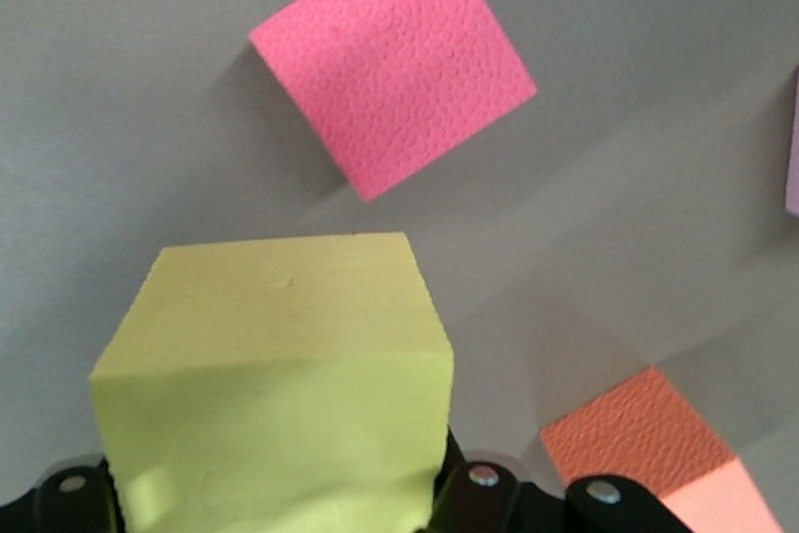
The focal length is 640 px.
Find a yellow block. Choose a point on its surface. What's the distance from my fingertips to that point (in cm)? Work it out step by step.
Where the fingertips would meet: at (292, 414), depth: about 16.4 cm
Yellow block: at (269, 384), depth: about 10.5 cm
Ahead = object depth - fingertip depth = 10.5 - 16.4 = -5.9 cm
Right of the fingertips: about 0.0 cm
Down from the fingertips: about -2.6 cm
Straight-line distance = sqrt(ahead^2 + right^2 + down^2) = sqrt((-5.9)^2 + 0.0^2 + (-2.6)^2) = 6.4 cm
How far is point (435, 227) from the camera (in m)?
0.258
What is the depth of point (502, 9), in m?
0.234
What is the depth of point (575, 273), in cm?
26.7
